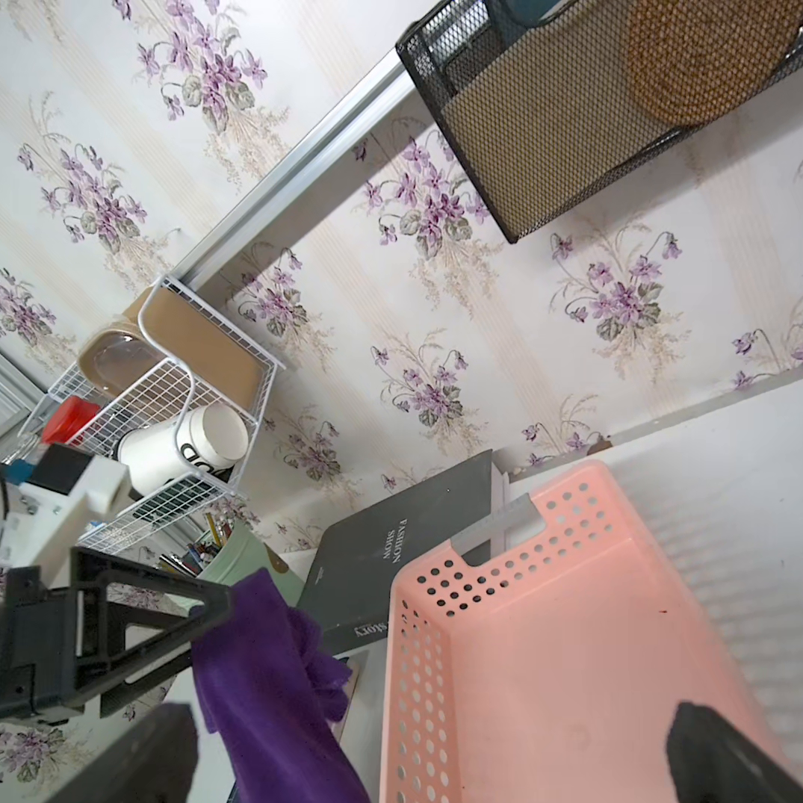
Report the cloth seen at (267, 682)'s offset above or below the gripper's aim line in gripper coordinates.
0.163 meters down
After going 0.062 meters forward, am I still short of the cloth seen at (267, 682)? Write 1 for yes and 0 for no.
1
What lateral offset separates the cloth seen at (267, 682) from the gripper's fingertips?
0.095 meters to the left
